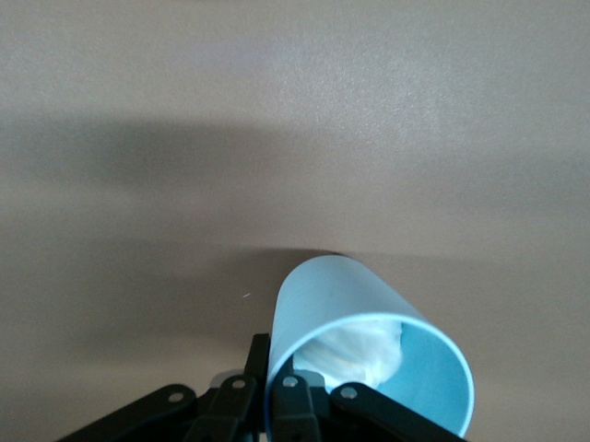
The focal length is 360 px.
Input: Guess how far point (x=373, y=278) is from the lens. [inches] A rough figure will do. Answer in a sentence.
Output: The z-distance from the camera to point (x=373, y=278) is 7 in.
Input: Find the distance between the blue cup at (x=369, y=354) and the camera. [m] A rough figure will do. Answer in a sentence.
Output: The camera is separated from the blue cup at (x=369, y=354) by 0.17 m.
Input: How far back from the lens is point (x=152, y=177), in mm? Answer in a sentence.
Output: Point (x=152, y=177) lies at roughly 181 mm from the camera.
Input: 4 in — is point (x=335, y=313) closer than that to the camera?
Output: nope
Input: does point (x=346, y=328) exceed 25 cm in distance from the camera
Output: nope
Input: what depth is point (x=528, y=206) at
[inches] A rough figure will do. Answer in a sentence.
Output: Looking through the camera, point (x=528, y=206) is about 8 in away.
